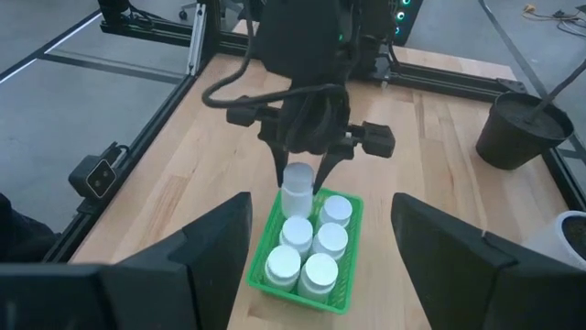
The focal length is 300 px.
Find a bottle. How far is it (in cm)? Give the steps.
Position in the image: (318, 276)
Edges: (310, 299), (325, 254)
Apparent size = sqrt((325 - 310)^2 + (299 - 254)^2) = 47 px
Actual size ≈ 5.0 cm
Depth = focal length * actual size / apparent size = 300 * 5.0 / 47 = 31.9 cm
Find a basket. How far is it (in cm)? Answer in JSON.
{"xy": [336, 305], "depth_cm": 31.8}
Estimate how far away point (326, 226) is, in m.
0.35
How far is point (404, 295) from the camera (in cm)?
38.1
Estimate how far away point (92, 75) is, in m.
1.98
